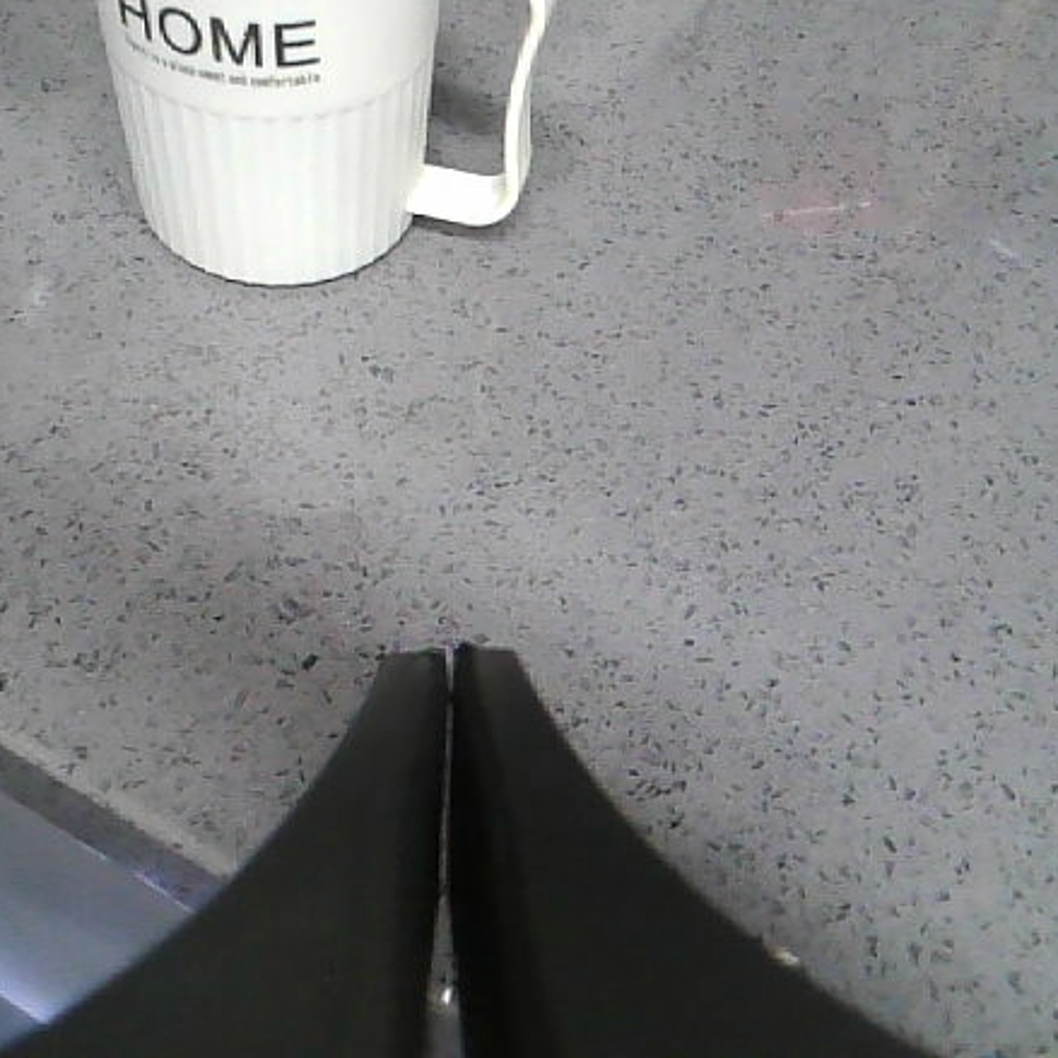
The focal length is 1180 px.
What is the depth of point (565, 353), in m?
0.304
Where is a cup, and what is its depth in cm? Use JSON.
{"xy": [268, 27], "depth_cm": 25.1}
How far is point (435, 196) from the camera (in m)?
0.318
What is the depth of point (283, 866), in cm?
7.6
